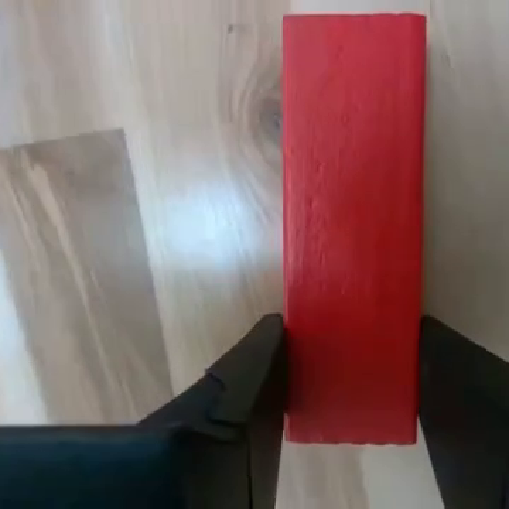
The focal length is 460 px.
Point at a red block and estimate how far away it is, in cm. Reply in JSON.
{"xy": [354, 212], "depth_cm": 9.2}
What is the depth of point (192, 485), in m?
0.040
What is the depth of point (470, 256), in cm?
10.5
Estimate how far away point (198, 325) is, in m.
0.110
